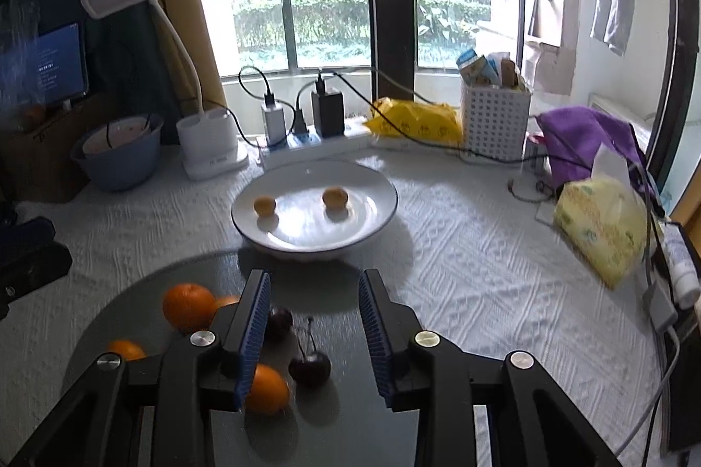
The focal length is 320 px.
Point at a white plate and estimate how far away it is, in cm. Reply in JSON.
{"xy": [371, 212], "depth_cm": 34.5}
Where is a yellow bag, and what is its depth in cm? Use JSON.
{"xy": [415, 121], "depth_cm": 43.4}
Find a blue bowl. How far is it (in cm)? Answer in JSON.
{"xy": [120, 164], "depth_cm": 40.5}
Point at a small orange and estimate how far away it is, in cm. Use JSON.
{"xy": [266, 389], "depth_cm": 17.1}
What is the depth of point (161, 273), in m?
0.302
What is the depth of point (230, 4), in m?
1.669
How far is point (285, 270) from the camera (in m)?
0.298
